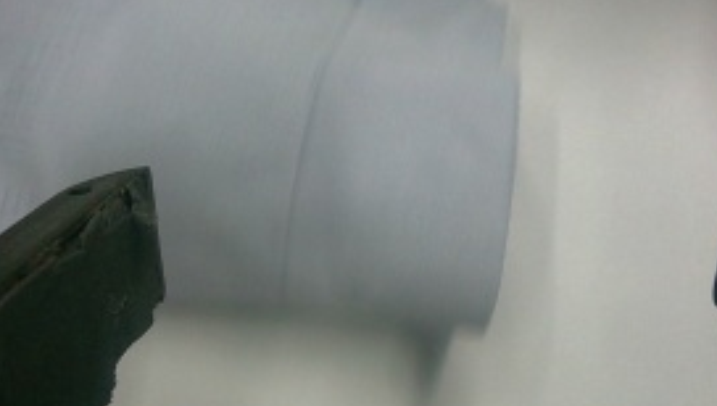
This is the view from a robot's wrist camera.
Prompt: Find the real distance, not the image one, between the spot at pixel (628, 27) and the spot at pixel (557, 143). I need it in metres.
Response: 0.065

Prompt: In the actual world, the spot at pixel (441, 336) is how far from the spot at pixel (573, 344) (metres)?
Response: 0.043

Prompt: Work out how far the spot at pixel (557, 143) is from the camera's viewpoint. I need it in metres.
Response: 0.209

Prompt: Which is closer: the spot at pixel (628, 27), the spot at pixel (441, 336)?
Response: spot at pixel (441, 336)

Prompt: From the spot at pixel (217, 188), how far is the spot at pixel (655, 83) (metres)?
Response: 0.170

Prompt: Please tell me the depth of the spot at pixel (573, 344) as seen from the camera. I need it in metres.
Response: 0.184

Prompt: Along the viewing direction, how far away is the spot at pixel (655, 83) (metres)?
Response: 0.217

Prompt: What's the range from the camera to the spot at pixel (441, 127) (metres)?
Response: 0.205

